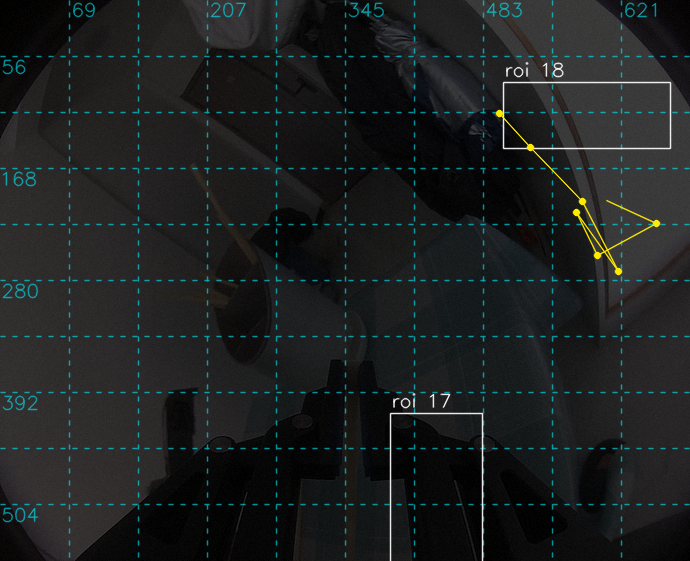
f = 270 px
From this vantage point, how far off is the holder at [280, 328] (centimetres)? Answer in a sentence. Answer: The holder at [280, 328] sits 22.6 centimeters from the camera.
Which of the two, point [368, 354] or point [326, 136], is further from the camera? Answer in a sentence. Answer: Ranking point [368, 354] and point [326, 136] by depth, the farther comes out as point [326, 136].
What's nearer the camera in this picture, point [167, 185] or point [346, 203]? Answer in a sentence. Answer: Point [167, 185] and point [346, 203] differ in depth, and the closer of them is point [167, 185].
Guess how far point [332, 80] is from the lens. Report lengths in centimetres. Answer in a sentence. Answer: Point [332, 80] has a depth from the camera of 26.8 centimeters.
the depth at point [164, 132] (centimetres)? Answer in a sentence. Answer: The camera sees point [164, 132] at a depth of 140.1 centimeters.
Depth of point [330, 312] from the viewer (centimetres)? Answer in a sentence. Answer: Point [330, 312] appears at a camera distance of 27.1 centimeters.
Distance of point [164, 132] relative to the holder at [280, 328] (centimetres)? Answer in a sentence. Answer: The 3D distance between the holder at [280, 328] and point [164, 132] comes to 229.7 centimeters.
